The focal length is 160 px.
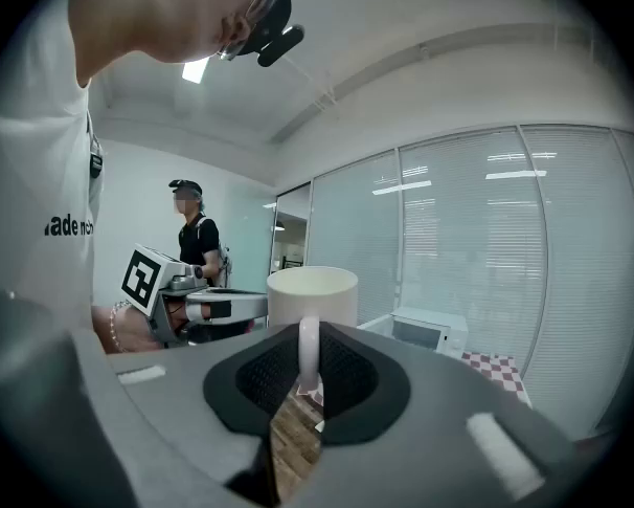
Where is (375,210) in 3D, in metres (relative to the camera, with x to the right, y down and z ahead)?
(0.623, -0.469, 1.602)

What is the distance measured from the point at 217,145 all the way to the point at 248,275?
8.189 feet

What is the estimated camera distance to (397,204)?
1442 millimetres

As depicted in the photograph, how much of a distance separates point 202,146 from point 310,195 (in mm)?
2165

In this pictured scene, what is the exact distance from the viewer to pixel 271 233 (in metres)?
2.983

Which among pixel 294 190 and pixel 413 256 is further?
pixel 294 190

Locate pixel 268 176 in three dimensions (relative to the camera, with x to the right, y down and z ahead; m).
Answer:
(-0.988, -1.570, 2.930)

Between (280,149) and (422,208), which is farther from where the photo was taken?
(280,149)

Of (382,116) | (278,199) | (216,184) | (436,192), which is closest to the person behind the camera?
(436,192)

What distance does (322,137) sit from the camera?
224.0cm

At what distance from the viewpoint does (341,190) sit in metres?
1.919

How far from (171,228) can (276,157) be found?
2459 mm

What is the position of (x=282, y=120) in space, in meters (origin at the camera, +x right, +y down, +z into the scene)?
(-0.627, -2.452, 2.355)

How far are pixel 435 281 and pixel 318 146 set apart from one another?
2502 millimetres

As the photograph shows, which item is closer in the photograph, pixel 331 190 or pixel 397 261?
pixel 397 261

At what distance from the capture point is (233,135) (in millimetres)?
2394

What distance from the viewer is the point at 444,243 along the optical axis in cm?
112.8

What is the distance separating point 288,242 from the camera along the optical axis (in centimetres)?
288.5

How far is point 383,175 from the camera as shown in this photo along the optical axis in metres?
1.546

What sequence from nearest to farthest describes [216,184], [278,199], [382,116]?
1. [382,116]
2. [216,184]
3. [278,199]

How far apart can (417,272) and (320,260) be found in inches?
45.98

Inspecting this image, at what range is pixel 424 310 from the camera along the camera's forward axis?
117.5 centimetres

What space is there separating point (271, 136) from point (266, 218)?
5.740 ft
